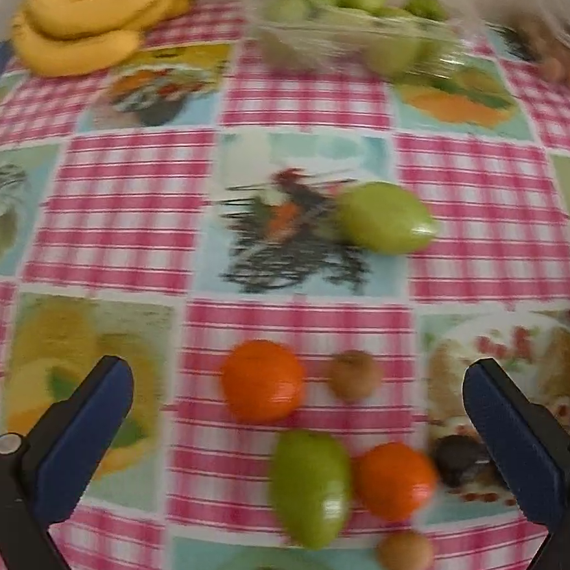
- How far off is the small brown fruit near [355, 374] from the dark plum near [458, 460] (m)? Leave out the unit.
= 0.067
- Roughly how far is the desk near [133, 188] from the green fruit near [311, 487] in the actual scene (m)? Leave out the unit.
= 0.212
- The green fruit near [311, 487] and the desk: which one is nearer to the camera?
= green fruit
- Find the true width of the small brown fruit near [355, 374]. Give it in m. Leave out the unit.
= 0.026
